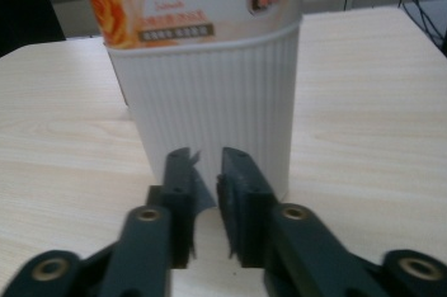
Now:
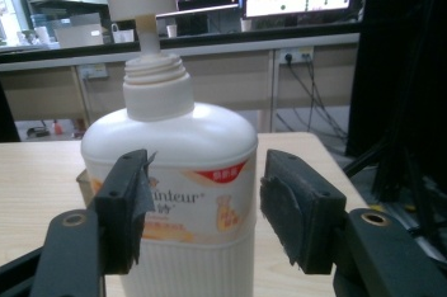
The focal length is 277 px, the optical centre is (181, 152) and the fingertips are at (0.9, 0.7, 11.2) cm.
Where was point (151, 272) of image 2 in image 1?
[166, 93]
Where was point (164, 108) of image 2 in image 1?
out of view
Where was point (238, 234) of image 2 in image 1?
[277, 22]
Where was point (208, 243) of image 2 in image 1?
[237, 37]
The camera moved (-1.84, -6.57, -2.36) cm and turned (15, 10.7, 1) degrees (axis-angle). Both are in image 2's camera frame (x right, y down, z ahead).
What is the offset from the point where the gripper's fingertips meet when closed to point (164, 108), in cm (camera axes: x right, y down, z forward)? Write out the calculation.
Match in image 1: out of view, so can't triangulate
Depth by eye ≈ 13.5 cm
Right of the camera = (x - centre x) × depth / focal length = (164 - 181) × 13.5 / 277 = -0.8 cm
Down from the camera = (y - centre y) × depth / focal length = (108 - 152) × 13.5 / 277 = -2.1 cm
From the fingertips = (right, down, depth) - fingertips = (-0.8, -2.1, 13.5) - (0.9, 0.7, 11.2) = (-1.7, -2.8, 2.3) cm
Would the fingertips close on that exact spot? no
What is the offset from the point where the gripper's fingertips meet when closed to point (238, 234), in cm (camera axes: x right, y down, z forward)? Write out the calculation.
Match in image 1: (277, 22)
Lens distortion: small
Corrected for the turn = (277, 22) rotated by (-15, -10.7, -1) degrees = (215, 105)
Parallax in y = 105 - 234 = -129 px
Pixels from centre = 105 - 152 = -47 px
Depth = (focal length × move down - pixels from centre × move ahead) / parallax = (277 × (-6.57) - (-47) × (-2.36)) / (-129) = (-1819.89 - 110.92) / (-129) = -1930.81 / (-129) = 15.0 cm
Right of the camera = (x - centre x) × depth / focal length = (238 - 181) × 15.0 / 277 = 3.1 cm
Down from the camera = (y - centre y) × depth / focal length = (234 - 152) × 15.0 / 277 = 4.4 cm
From the fingertips = (right, down, depth) - fingertips = (3.1, 4.4, 15.0) - (0.9, 0.7, 11.2) = (2.2, 3.7, 3.8) cm
Would the fingertips close on that exact spot? no
